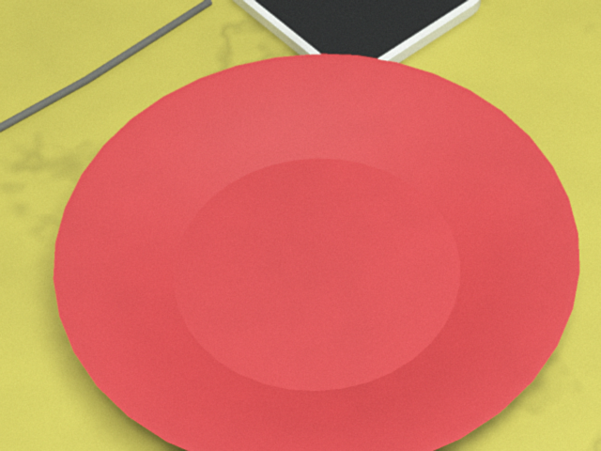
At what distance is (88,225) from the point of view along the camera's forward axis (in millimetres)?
419

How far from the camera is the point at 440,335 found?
40.1 cm

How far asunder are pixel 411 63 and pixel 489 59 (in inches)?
1.16

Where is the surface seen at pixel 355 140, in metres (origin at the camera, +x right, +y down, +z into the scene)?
(0.019, -0.030, 0.450)

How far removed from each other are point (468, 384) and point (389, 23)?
0.536 ft

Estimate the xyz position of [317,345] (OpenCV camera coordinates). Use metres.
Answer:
(0.005, 0.038, 0.402)

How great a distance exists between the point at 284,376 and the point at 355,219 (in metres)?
0.066

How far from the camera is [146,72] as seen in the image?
486mm

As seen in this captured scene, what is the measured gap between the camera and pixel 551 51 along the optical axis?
1.585 ft

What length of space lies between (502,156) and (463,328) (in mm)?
66

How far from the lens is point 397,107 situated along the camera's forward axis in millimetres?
450

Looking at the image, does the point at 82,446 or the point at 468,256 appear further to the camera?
the point at 468,256

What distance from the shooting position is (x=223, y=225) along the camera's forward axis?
433 millimetres

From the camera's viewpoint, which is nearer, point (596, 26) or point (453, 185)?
point (453, 185)

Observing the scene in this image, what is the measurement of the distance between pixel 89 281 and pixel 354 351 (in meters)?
0.087

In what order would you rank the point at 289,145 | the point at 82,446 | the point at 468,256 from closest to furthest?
1. the point at 82,446
2. the point at 468,256
3. the point at 289,145

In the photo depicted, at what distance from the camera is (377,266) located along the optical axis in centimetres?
42.0

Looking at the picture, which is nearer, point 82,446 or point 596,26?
point 82,446

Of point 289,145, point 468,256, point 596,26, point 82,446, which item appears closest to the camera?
point 82,446

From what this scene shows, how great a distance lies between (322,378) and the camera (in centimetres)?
39.4

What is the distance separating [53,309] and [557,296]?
0.532ft

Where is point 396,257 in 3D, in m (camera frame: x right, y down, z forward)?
(0.032, 0.011, 0.421)

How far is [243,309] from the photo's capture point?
411 millimetres
